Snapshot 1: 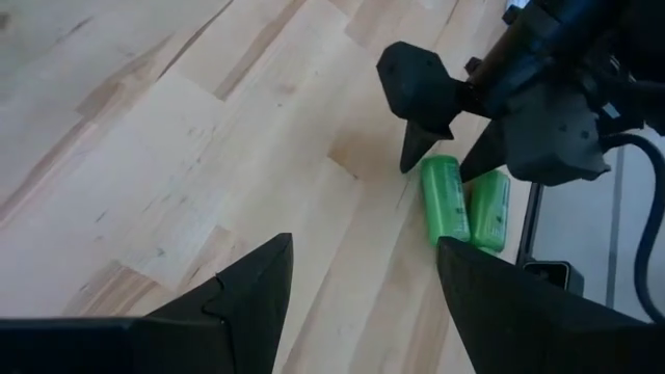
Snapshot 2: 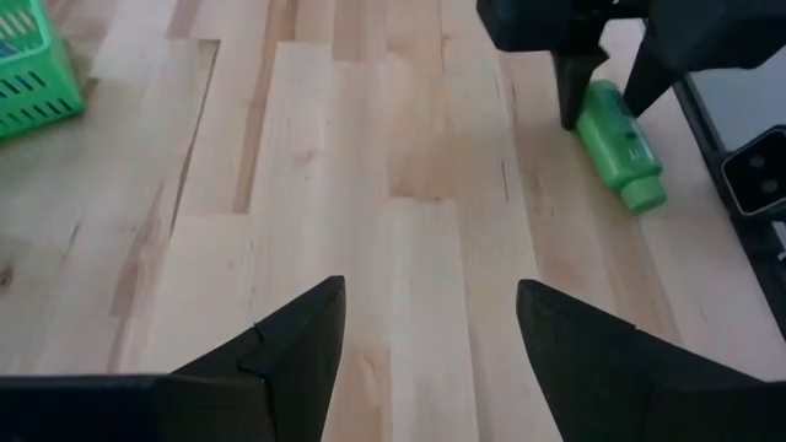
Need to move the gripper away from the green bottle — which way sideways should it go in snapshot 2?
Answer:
left
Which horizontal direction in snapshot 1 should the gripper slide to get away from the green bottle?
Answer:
left
